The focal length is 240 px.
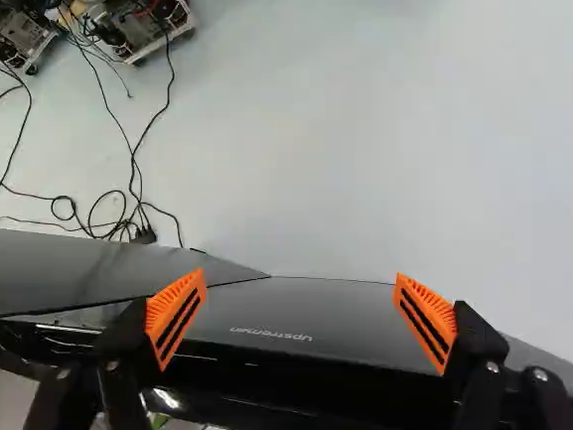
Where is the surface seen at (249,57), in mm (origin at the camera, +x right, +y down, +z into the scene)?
(-179, -785, 1231)

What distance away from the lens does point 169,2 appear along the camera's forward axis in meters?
1.19

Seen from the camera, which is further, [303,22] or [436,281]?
[303,22]

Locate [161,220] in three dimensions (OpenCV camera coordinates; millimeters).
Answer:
(-593, 31, 1175)

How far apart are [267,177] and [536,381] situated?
1.03 meters

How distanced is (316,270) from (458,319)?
0.82 metres

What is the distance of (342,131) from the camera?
1.02 m

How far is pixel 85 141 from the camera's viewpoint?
1.41m

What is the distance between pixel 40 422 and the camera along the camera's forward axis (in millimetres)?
81

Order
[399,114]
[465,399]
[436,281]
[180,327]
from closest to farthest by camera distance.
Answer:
[465,399]
[180,327]
[436,281]
[399,114]

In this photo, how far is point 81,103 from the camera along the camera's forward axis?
58.33 inches

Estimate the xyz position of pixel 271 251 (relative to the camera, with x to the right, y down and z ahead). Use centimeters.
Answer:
(-6.0, 15.5, 99.5)

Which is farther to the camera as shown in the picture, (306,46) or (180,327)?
(306,46)

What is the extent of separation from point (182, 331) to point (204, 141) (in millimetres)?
1188

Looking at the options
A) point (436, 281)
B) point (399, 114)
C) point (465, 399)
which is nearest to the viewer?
point (465, 399)

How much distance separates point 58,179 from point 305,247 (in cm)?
147.6

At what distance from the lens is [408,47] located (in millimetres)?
1026

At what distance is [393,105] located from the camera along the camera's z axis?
3.243ft

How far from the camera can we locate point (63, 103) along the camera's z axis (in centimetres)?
152.9

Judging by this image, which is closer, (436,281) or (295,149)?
(436,281)

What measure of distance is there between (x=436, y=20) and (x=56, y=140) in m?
2.10

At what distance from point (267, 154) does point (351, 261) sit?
1.954 feet

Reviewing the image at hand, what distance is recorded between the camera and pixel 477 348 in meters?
0.10
